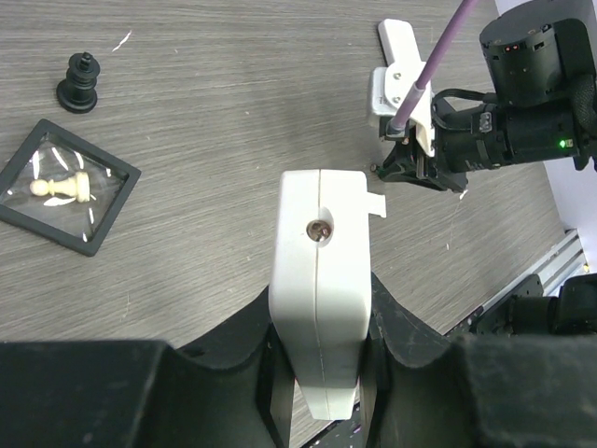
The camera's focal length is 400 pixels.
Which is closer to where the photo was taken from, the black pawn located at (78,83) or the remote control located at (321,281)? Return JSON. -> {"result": "remote control"}
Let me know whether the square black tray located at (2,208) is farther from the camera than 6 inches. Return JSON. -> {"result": true}
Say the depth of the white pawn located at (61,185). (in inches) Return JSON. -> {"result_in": 11.1}
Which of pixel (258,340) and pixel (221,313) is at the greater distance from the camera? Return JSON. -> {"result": "pixel (221,313)"}
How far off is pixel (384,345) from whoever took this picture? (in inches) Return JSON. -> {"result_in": 2.9}
